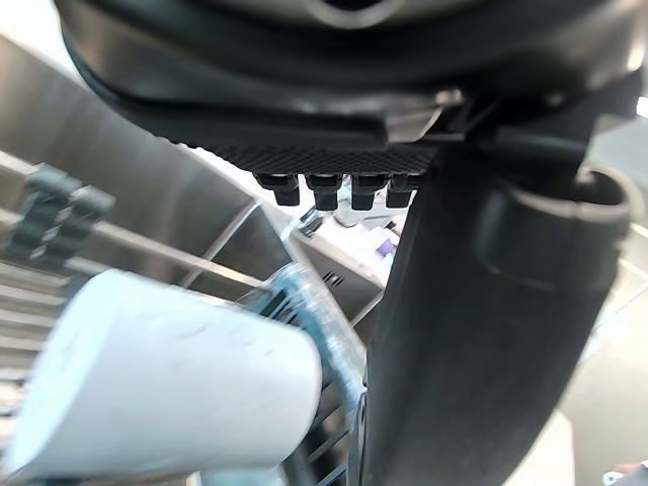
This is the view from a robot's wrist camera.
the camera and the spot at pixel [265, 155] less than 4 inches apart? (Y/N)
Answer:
Y
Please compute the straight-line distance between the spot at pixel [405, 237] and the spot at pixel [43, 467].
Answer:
5.3 inches
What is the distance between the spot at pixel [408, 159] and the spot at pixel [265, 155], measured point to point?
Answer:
1.2 inches
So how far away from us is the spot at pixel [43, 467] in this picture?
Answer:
3.7 inches
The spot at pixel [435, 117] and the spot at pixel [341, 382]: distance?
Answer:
8.0 inches
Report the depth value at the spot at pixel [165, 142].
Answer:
12.9 inches
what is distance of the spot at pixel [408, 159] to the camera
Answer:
2.4 inches
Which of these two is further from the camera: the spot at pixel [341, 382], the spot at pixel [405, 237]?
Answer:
the spot at pixel [341, 382]
